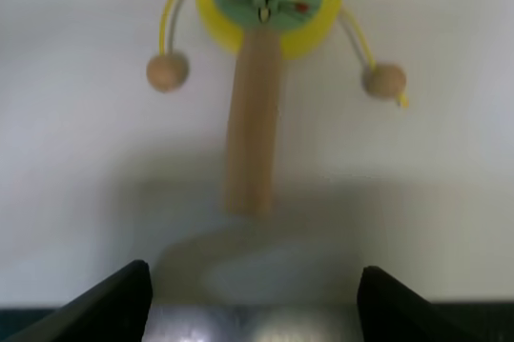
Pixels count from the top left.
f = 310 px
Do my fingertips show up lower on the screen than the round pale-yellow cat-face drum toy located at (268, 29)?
yes
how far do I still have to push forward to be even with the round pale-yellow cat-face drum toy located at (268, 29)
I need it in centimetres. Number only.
3.6
